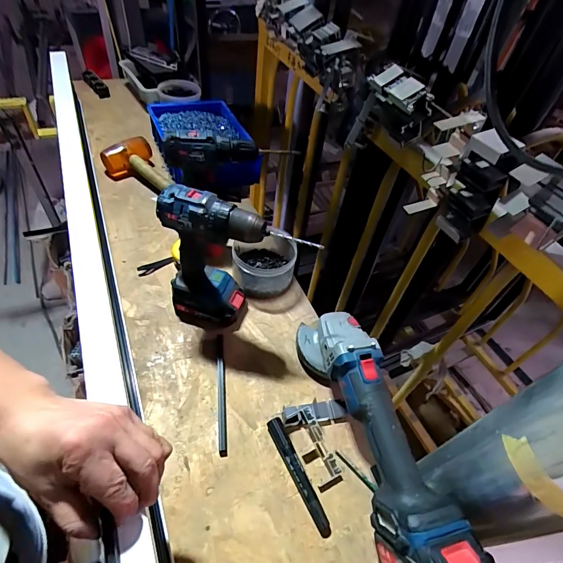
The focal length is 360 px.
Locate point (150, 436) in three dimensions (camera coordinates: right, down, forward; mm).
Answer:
(-118, 139, 321)

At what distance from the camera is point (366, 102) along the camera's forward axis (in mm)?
594

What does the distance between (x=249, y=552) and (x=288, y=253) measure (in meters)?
0.51

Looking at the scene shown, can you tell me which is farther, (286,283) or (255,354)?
(286,283)

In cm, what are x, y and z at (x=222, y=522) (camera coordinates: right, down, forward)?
(-7.0, 28.6, 42.5)

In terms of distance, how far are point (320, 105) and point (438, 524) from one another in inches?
26.83

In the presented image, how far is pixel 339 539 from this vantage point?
42.5 cm

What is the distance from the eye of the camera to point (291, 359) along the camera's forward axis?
1.901 feet

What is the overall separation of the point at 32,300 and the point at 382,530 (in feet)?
6.23

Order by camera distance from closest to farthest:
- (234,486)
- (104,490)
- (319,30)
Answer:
(104,490) → (234,486) → (319,30)

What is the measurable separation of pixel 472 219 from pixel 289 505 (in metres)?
0.44

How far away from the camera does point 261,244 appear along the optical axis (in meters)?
0.73

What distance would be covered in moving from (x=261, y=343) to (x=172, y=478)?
229 mm

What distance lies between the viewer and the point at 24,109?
43.30 inches

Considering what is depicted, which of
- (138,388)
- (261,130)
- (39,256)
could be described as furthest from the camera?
(39,256)

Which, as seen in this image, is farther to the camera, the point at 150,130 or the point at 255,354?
the point at 150,130

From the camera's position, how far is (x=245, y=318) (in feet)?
2.02

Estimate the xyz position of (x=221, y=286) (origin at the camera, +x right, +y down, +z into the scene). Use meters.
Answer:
(-0.099, 0.009, 0.590)

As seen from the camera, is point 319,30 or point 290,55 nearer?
point 319,30

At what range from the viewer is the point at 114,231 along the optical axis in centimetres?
72.7

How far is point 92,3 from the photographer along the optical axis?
1.98 meters

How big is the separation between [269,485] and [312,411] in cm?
10.8

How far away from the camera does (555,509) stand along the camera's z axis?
0.30 meters
